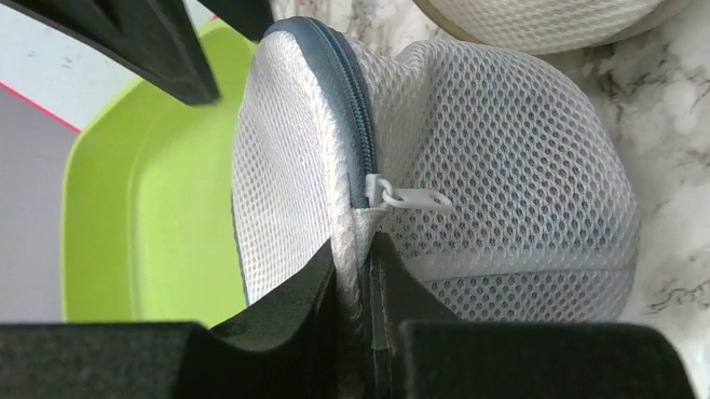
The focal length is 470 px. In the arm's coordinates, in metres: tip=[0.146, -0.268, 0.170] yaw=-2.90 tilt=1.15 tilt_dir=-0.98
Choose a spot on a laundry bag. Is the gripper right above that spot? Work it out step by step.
Laundry bag: at (437, 146)
Where the gripper would land: (529, 248)
Error right in the picture ~ 0.017 m, ignoring height (the point only appears left of the landing spot because of the viewpoint)
Error up in the picture ~ 0.034 m
Picture right, in the arm's axes = (cos(yaw), sin(yaw)) = (cos(-2.90), sin(-2.90)) = (-0.971, -0.239)
Picture up, in the arm's axes = (-sin(yaw), cos(yaw)) = (0.239, -0.971)
Move = error right * picture right + error up * picture up = 0.017 * (-0.971, -0.239) + 0.034 * (0.239, -0.971) = (-0.008, -0.037) m
Target = tip + move = (0.146, -0.268) + (-0.008, -0.037) = (0.138, -0.305) m
Length of the move = sqrt((-0.008)**2 + (-0.037)**2) = 0.038 m
Lined up (within 0.02 m)? 0.038 >= 0.02, so no
